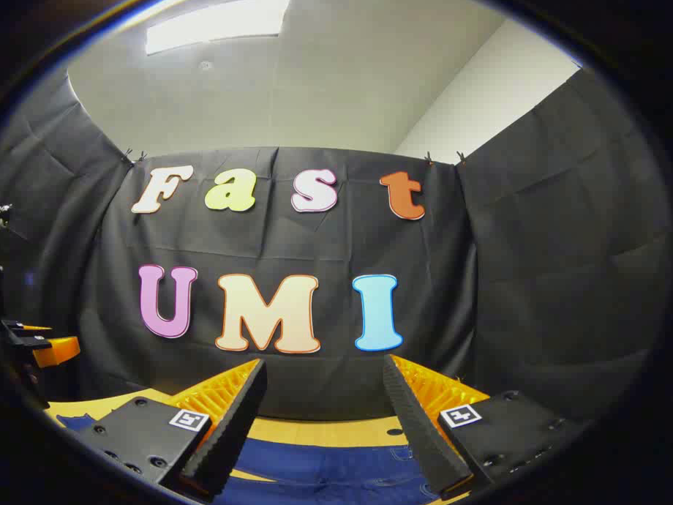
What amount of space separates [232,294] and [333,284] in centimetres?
31.0

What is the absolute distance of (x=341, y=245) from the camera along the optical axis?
0.74m

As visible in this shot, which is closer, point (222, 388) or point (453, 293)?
point (222, 388)

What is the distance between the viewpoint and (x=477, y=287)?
79.7 centimetres

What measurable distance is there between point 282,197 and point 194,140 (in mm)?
1751

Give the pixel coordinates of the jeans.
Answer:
[326, 465]

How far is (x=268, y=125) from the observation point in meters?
1.60

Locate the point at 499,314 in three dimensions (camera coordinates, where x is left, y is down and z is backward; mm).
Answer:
(-609, 255, -677)

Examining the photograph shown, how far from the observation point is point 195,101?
116.4 centimetres

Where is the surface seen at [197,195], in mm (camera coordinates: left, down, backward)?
(519, -247, -735)

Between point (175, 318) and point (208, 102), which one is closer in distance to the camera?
point (175, 318)

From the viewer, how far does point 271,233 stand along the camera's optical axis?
73.3cm

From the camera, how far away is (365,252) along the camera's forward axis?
744 millimetres

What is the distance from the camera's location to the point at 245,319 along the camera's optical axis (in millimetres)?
621

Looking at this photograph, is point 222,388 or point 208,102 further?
point 208,102

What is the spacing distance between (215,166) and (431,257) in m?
0.93

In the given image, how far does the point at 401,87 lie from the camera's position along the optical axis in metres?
1.18

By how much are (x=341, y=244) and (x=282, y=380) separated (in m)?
0.53
